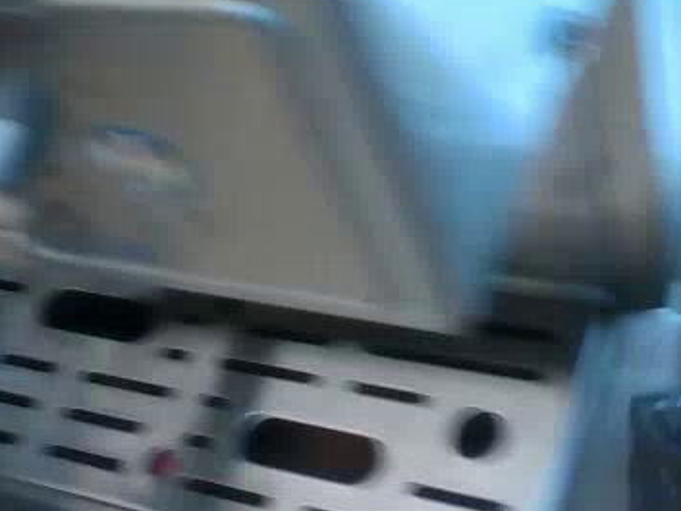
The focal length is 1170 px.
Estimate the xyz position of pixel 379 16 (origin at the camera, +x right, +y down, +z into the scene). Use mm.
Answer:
(5, -33, 163)

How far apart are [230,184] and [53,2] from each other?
4.4cm

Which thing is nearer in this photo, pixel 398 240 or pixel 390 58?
pixel 390 58

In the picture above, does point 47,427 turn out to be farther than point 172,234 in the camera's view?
Yes

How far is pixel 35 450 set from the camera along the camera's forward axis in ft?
1.454

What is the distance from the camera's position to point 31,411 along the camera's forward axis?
0.454 metres

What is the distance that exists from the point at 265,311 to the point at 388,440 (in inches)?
3.00

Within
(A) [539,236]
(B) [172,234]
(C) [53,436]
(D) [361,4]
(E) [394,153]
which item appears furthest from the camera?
(C) [53,436]

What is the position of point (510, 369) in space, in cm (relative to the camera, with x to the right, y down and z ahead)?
(5.8, 3.9, 40.7)

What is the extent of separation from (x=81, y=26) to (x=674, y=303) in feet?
0.930

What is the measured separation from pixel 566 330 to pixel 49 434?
0.196 meters

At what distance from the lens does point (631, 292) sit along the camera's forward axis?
1.323 ft

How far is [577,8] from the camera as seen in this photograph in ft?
0.815

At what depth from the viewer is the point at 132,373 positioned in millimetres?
451

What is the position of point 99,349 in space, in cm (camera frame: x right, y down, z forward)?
(-9.5, 3.8, 46.2)

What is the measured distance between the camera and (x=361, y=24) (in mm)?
159

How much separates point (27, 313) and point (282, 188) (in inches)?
12.39

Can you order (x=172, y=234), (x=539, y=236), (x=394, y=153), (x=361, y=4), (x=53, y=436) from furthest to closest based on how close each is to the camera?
(x=53, y=436) → (x=539, y=236) → (x=172, y=234) → (x=394, y=153) → (x=361, y=4)

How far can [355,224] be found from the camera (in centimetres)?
19.7

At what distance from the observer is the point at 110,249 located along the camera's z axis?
23.6 centimetres

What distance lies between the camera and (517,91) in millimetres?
222
